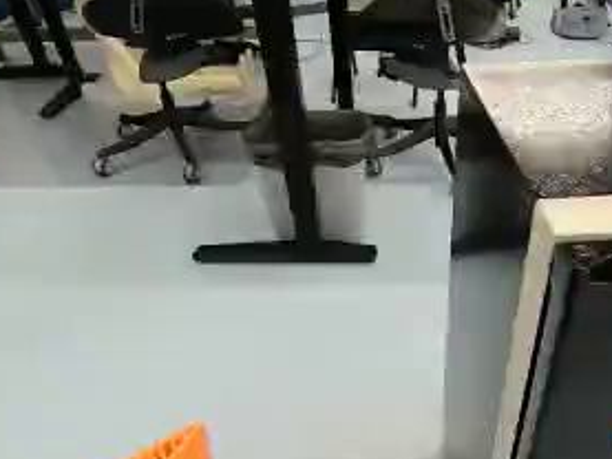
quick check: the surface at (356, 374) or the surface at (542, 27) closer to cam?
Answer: the surface at (356, 374)
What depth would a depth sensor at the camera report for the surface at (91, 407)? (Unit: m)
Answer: 1.31 m
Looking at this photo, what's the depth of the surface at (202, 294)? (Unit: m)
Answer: 1.62 m
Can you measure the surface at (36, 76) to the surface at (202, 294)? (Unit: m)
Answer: 2.65 m
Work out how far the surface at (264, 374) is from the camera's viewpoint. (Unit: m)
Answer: 1.31 m
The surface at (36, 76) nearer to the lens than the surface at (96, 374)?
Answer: no
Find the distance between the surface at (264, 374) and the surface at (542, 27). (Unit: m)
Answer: 3.56 m
